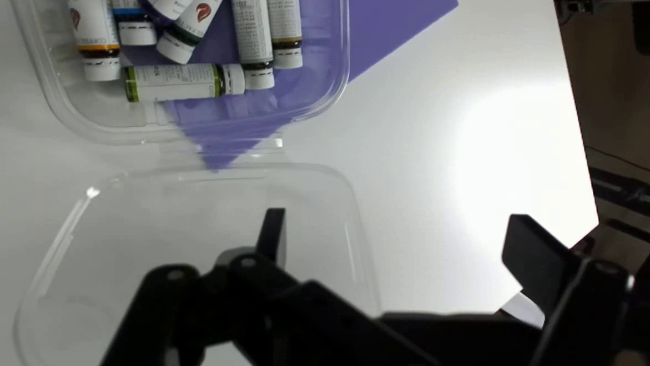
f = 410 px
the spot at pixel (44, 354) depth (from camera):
329 mm.
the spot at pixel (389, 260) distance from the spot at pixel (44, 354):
320 mm.
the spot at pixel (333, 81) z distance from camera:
342 mm.
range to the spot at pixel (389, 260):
439 mm.
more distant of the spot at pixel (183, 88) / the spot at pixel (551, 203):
The spot at pixel (551, 203).
